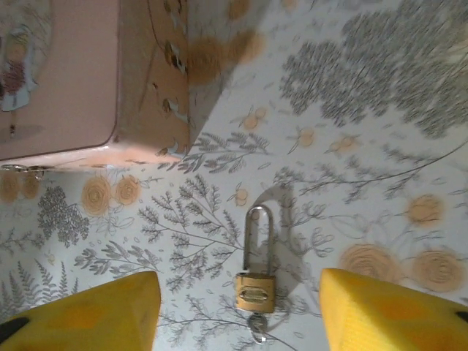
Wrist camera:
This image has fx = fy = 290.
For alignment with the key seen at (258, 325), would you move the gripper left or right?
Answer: That's right.
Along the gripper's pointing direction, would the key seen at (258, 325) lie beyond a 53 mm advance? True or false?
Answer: True
